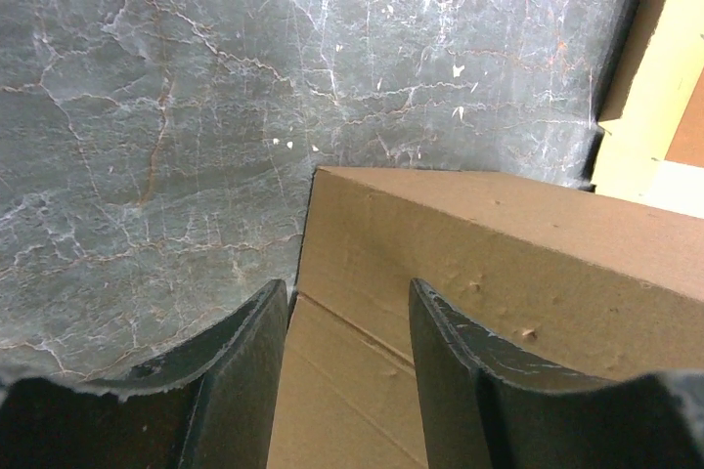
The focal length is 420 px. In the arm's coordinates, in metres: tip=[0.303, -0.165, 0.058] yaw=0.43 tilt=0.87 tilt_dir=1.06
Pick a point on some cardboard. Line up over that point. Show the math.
Cardboard: at (626, 277)
Where the gripper would land: (266, 245)
Error right in the image ≈ 0.036 m
Error up in the image ≈ 0.020 m (as if seen from straight overhead; perspective puts the point's pixel below the landing spot)
Image right, in the arm's axes = (cos(yaw), sin(yaw)) = (cos(0.43), sin(0.43)) = (0.909, 0.417)
Image up, in the arm's axes = (-sin(yaw), cos(yaw)) = (-0.417, 0.909)
Move = error right * image right + error up * image up = 0.036 * (0.909, 0.417) + 0.020 * (-0.417, 0.909) = (0.024, 0.033) m
Target = tip + move = (0.303, -0.165) + (0.024, 0.033) = (0.327, -0.132) m
Length of the move = sqrt(0.024^2 + 0.033^2) = 0.041 m
Lined up to begin with (within 0.02 m)? 0.041 >= 0.02, so no
